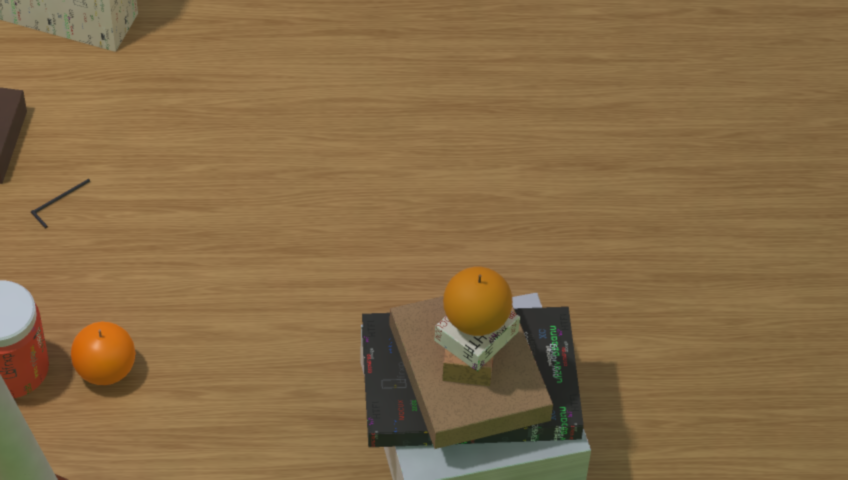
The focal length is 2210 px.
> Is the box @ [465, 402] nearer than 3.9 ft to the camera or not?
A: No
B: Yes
A
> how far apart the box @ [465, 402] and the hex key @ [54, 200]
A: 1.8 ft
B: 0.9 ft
A
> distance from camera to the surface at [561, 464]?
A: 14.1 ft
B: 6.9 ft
B
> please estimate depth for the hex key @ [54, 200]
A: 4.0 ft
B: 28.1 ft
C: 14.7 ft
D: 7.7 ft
D
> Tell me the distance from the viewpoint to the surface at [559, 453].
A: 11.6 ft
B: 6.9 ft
B
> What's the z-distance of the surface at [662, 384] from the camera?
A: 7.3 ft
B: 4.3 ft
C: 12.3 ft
A
